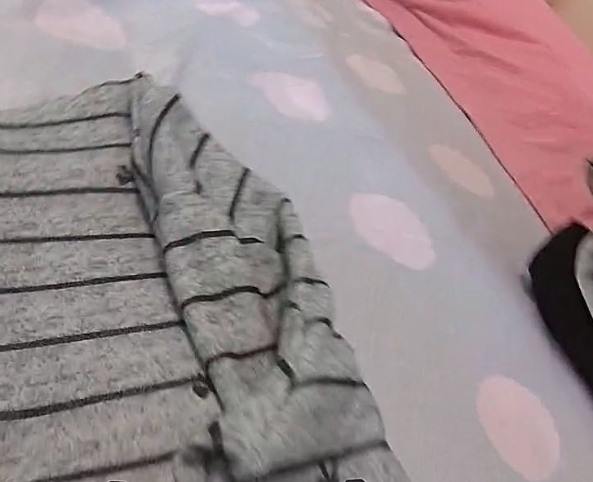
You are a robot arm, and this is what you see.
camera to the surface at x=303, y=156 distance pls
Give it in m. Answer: 0.411 metres
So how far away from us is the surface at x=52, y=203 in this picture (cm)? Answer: 25.6 centimetres
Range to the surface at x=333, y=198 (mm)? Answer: 388 millimetres
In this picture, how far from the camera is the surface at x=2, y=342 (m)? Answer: 0.195 metres
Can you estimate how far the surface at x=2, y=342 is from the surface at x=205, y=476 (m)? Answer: 0.086 metres
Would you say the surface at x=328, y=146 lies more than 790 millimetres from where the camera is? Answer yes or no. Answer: no
